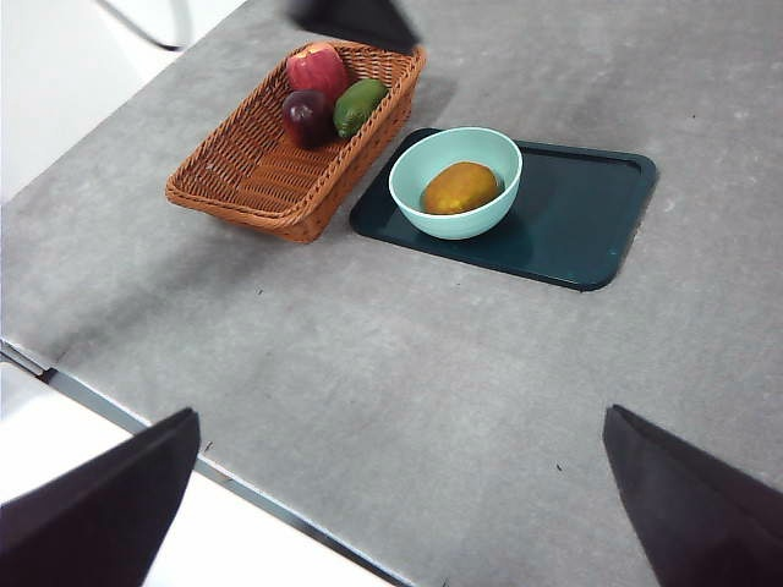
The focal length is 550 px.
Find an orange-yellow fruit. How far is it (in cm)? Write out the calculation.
Location: (460, 187)
Edges: (421, 203), (493, 174)
Size in the image = √((493 − 421)² + (203 − 174)²) = 78 px
Physical size ≈ 7.1 cm
Depth = focal length × physical size / size in the image = 550 × 7.1 / 78 = 50.1 cm
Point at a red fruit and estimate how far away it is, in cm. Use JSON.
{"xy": [317, 67], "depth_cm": 63.8}
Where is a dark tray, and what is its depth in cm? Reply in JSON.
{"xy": [575, 220], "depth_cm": 49.5}
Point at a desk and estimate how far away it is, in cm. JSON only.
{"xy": [404, 404], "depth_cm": 42.9}
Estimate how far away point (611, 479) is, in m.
0.36
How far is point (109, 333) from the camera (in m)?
0.56
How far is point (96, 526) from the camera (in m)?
0.09
